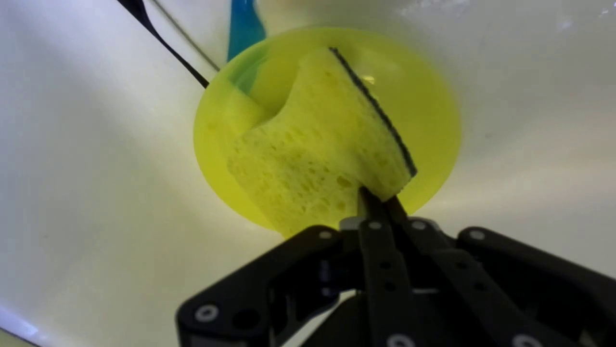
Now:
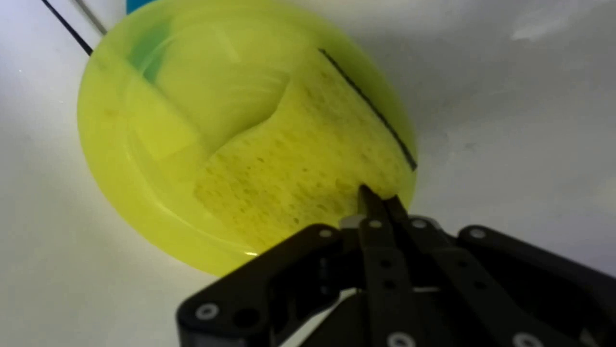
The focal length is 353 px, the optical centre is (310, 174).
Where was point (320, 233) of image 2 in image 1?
on the gripper
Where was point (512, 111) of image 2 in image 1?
[516, 112]
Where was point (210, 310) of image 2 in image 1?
on the gripper
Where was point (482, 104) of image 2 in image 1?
[496, 107]
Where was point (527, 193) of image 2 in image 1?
[520, 166]
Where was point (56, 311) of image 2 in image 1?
[166, 270]
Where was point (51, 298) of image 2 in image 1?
[162, 261]
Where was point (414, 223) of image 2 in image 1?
on the gripper
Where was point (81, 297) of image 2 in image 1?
[180, 259]
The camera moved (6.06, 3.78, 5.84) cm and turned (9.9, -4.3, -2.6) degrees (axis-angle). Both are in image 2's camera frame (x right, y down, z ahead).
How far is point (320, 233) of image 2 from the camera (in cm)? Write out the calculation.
Match in image 1: it moves with the camera, so can't triangulate
Depth by eye ≈ 11.9 cm
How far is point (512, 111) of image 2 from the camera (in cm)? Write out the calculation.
Match in image 1: (516, 112)
Lens distortion: small
Corrected for the turn = (516, 112) rotated by (-9.9, 4.3, 2.6) degrees = (551, 182)
Disparity in y = 182 - 111 = 71 px
Pixels from centre = 182 - 174 = 8 px
Depth = (focal length · move down - pixels from centre · move ahead) / disparity = (353 · 3.78 - 8 · 5.84) / 71 = (1334.34 - 46.72) / 71 = 1287.62 / 71 = 18.1 cm
